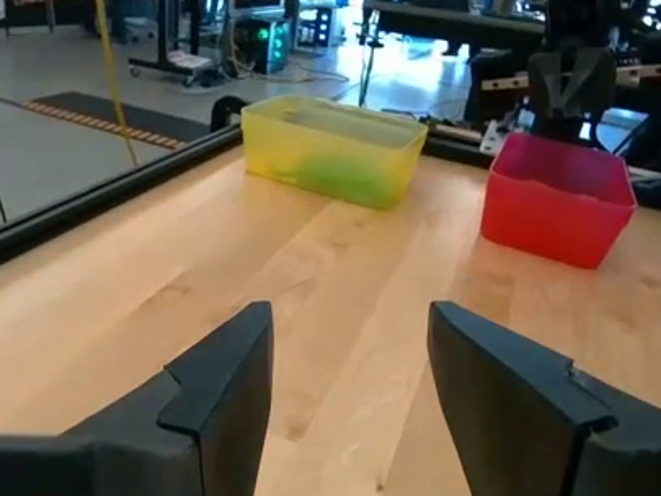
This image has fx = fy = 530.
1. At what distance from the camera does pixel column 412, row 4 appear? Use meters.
1.403 m.
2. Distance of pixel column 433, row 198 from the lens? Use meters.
0.573 m.
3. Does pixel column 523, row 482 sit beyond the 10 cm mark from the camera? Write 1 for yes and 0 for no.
0
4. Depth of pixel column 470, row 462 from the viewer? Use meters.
0.089 m.
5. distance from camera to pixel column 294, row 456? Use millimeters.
257 mm.
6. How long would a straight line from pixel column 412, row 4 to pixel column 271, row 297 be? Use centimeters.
126.6 cm.
